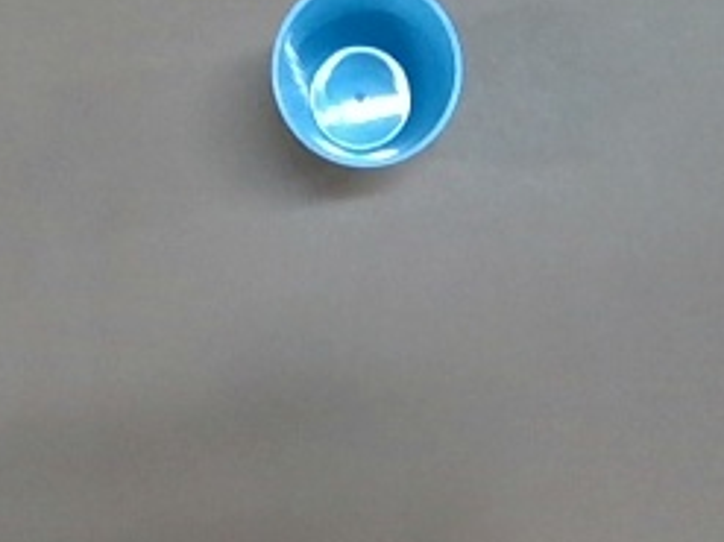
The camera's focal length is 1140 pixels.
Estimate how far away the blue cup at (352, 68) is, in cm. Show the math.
Real size ~ 8.5 cm
Edge pixels: (274, 68), (461, 68)
Apparent size = 461 - 274 = 187 px
Distance = focal length * real size / apparent size = 1140 * 8.5 / 187 = 51.8 cm
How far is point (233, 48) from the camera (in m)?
0.59
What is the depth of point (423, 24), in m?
0.51
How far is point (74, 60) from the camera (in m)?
0.59
